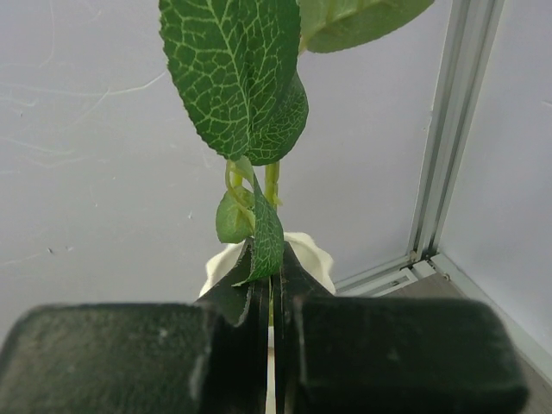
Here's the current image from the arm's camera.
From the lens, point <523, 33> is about two hundred ninety-one millimetres away.
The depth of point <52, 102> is two hundred forty-nine millimetres.
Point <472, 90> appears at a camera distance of three hundred fifty-two millimetres.
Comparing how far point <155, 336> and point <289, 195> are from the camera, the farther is point <289, 195>.
